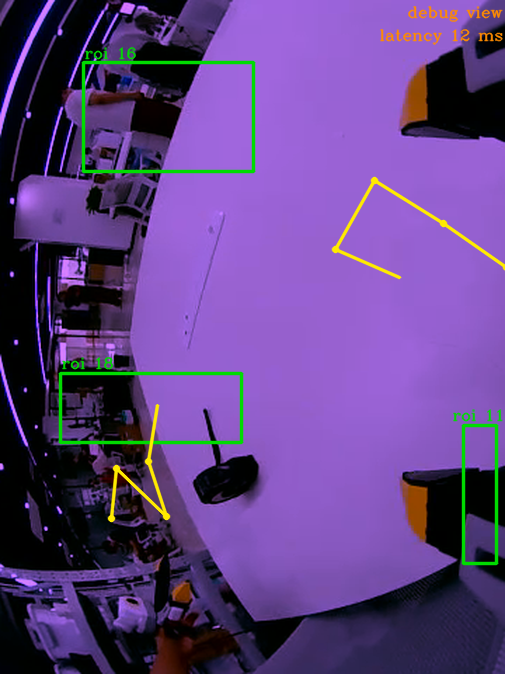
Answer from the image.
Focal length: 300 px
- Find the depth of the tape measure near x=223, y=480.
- 0.41 m
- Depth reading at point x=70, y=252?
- 5.19 m
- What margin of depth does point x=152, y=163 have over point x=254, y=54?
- 2.10 m
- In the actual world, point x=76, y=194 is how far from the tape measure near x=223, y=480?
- 5.73 m
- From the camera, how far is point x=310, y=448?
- 0.33 m
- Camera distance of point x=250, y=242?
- 0.43 m
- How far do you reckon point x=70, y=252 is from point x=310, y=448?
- 6.49 m
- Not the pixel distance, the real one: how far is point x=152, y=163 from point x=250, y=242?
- 2.81 m
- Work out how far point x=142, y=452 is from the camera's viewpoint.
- 4.50 m
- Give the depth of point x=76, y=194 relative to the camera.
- 4.29 m
